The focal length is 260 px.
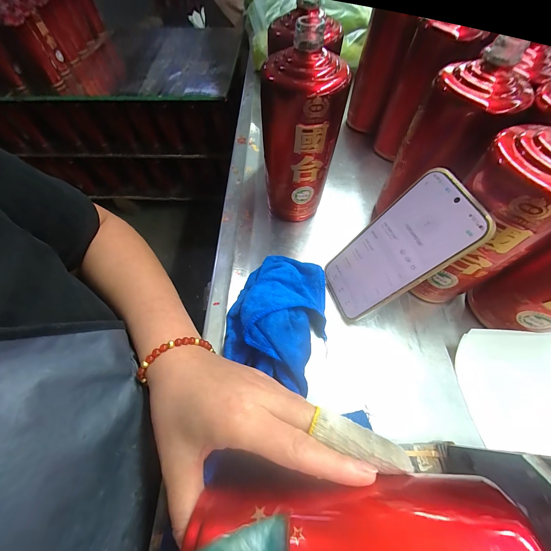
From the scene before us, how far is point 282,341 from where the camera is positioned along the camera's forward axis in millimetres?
235

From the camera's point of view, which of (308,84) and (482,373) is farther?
(482,373)

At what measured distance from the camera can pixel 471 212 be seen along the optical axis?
0.191 m

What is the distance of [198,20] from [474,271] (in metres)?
1.480

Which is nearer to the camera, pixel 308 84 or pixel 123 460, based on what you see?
pixel 123 460

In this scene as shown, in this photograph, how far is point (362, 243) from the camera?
27.3 centimetres

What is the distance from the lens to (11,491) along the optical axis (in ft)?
0.417

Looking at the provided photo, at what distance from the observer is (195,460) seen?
0.161 meters

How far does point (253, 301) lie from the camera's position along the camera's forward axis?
261mm

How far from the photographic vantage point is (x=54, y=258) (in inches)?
7.57

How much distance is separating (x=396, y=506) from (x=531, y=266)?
0.232 m

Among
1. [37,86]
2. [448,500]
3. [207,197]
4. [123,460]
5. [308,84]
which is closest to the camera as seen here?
[448,500]

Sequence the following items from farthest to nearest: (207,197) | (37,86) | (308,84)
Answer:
(207,197) → (37,86) → (308,84)

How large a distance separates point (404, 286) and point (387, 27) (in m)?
0.405

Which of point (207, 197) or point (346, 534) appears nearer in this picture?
point (346, 534)

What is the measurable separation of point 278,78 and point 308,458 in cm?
28.3

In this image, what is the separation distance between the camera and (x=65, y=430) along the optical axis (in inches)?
5.98

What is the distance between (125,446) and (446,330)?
32.3 centimetres

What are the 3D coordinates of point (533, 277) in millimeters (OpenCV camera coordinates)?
(235, 2, 233)

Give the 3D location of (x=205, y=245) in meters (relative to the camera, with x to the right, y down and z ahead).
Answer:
(-0.347, -0.147, 1.278)

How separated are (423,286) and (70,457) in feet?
1.085

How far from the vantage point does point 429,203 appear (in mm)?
216

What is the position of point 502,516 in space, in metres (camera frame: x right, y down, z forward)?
(0.109, 0.116, 0.123)
